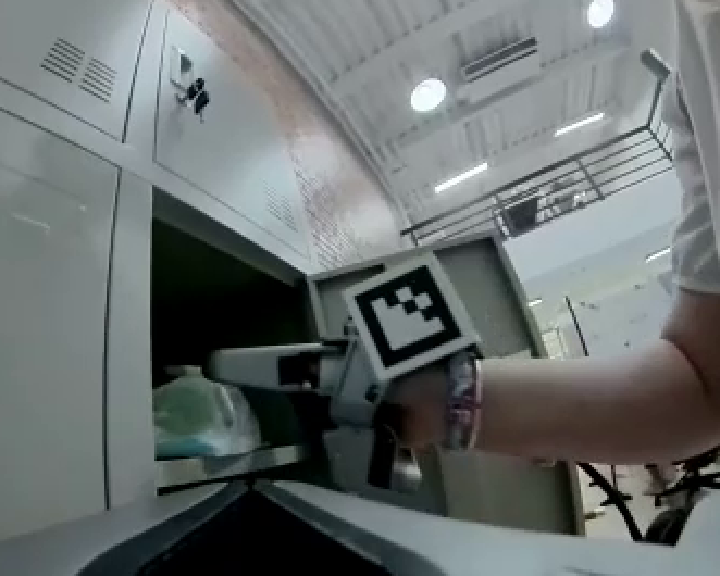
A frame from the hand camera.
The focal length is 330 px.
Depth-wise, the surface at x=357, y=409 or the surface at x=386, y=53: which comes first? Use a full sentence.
Of the two, the surface at x=357, y=409 and the surface at x=386, y=53, the one nearest the camera is the surface at x=357, y=409.
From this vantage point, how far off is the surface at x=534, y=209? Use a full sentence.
The camera sees the surface at x=534, y=209 at a depth of 4.536 m.
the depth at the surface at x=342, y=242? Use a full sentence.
From where the picture was taken, the surface at x=342, y=242 is about 2.201 m away.
